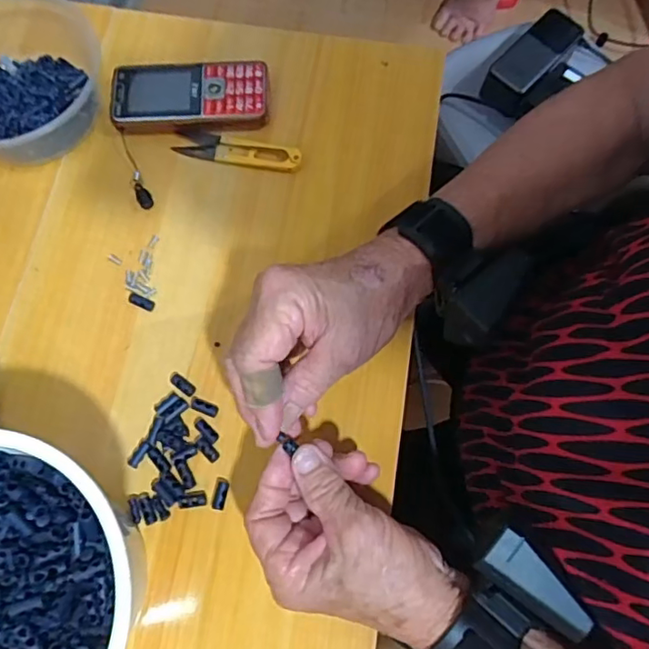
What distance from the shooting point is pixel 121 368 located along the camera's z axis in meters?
0.41

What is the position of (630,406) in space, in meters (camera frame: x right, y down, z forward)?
(0.156, 0.042, 0.291)

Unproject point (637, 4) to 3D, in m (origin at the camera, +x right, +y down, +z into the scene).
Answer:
(0.684, -0.699, 1.243)

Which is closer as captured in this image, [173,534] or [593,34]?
[173,534]

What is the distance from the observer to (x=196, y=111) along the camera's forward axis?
461mm

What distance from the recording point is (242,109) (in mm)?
463

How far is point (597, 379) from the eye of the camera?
31.3 centimetres

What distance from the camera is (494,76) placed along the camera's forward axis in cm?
68.9

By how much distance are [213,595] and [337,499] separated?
124 millimetres

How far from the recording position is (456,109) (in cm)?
71.5

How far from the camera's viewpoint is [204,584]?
14.55 inches

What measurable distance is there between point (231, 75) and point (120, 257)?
0.580 feet

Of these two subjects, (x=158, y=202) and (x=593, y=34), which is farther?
(x=593, y=34)

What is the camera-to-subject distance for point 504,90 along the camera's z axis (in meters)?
0.69

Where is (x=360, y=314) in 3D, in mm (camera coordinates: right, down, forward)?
(20, -5, 317)

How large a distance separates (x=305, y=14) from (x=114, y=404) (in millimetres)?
1012

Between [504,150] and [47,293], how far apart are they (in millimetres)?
345

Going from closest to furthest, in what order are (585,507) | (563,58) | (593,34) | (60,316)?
(585,507) < (60,316) < (563,58) < (593,34)

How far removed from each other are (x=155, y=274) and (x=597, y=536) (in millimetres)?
339

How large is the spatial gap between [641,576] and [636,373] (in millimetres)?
96

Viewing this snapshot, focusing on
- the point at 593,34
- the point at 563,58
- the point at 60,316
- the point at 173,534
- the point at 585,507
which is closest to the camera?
the point at 585,507

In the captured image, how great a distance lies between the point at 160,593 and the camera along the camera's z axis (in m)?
0.36

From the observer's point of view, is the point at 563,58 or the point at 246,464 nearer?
the point at 246,464
